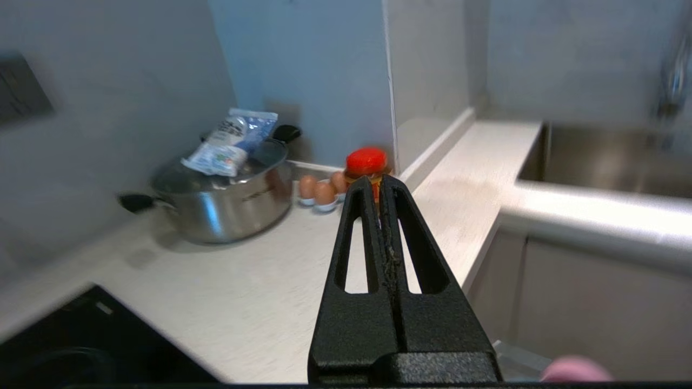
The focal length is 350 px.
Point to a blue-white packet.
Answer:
[230,142]

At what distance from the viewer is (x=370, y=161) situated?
589 millimetres

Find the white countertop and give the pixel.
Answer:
[259, 281]

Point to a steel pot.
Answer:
(227,196)

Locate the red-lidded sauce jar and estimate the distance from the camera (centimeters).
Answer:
[367, 162], 59.0 centimeters
